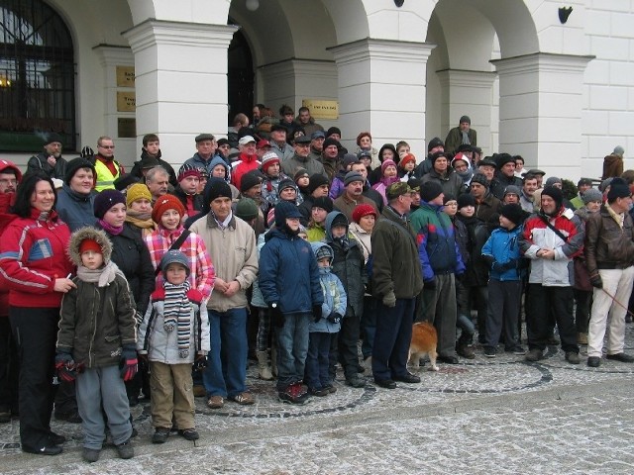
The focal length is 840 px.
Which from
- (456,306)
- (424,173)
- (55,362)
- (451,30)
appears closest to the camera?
(55,362)

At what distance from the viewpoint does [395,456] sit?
5.89 meters

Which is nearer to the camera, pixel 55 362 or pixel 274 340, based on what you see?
pixel 55 362

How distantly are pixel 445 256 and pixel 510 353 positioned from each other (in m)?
1.56

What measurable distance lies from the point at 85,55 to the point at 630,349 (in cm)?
944

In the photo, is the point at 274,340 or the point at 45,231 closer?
the point at 45,231

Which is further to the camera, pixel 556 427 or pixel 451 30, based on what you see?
pixel 451 30

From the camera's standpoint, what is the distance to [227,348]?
7.04 metres

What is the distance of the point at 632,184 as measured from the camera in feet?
37.4

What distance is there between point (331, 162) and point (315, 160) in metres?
0.56

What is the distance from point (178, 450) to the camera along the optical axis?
6016mm

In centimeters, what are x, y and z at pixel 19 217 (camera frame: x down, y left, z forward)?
(-14, 209, 591)

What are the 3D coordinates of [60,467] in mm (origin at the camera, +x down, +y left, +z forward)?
(1548, 1721, 5656)

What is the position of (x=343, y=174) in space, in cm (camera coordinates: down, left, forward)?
(-80, -33, 1064)

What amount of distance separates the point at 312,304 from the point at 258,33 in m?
10.3

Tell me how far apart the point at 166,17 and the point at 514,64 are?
6.76m

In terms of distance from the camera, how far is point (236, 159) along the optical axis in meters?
10.9

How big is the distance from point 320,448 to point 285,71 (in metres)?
10.8

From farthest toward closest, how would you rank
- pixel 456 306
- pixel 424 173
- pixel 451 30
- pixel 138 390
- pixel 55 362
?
pixel 451 30 → pixel 424 173 → pixel 456 306 → pixel 138 390 → pixel 55 362

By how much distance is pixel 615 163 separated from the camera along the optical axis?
15344 mm

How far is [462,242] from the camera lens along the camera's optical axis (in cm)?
917

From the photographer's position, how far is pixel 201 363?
20.5ft

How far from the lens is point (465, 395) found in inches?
292
